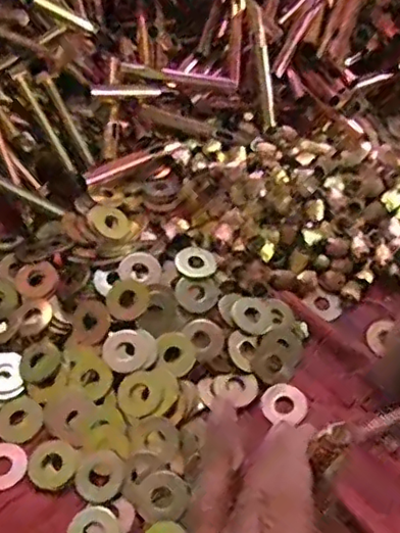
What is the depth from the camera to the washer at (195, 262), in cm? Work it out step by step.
Edge pixels: (174, 262), (217, 262)
Actual span parallel to the image plane ≈ 2.6 cm
Apparent span = 217 - 174 = 43 px
Focal length ≈ 620 px
Distance = focal length * actual span / apparent span = 620 * 2.6 / 43 = 37.5 cm
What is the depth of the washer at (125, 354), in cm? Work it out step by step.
Edge pixels: (101, 351), (155, 351)
Actual span parallel to the image plane ≈ 2.9 cm
Apparent span = 155 - 101 = 54 px
Distance = focal length * actual span / apparent span = 620 * 2.9 / 54 = 33.3 cm
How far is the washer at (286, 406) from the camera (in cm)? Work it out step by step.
Edge pixels: (259, 404), (308, 404)
Actual span parallel to the image plane ≈ 2.7 cm
Apparent span = 308 - 259 = 49 px
Distance = focal length * actual span / apparent span = 620 * 2.7 / 49 = 34.2 cm
